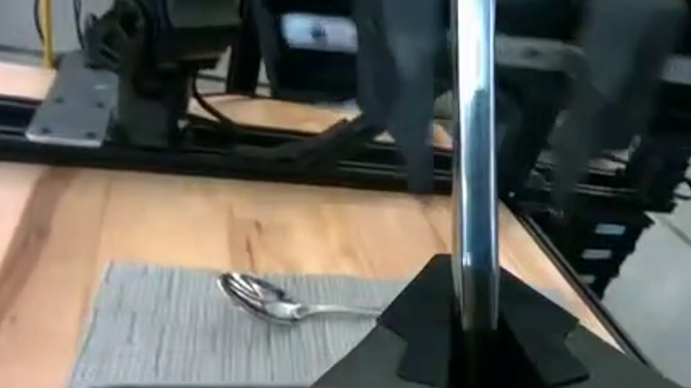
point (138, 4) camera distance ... 0.398 meters
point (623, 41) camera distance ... 0.161 meters
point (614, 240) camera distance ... 0.605 meters
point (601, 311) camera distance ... 0.427 meters
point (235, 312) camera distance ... 0.339 meters
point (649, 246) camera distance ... 1.992 meters
